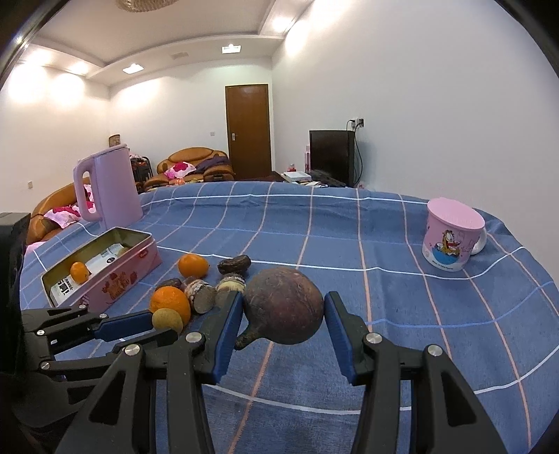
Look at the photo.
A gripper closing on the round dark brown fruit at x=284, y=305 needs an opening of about 1.7 inches.
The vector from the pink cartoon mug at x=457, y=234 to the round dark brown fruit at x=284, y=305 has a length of 10.5 inches.
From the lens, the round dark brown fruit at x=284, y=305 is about 4.1 inches away.
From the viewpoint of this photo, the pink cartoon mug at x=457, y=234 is 8.6 inches away.
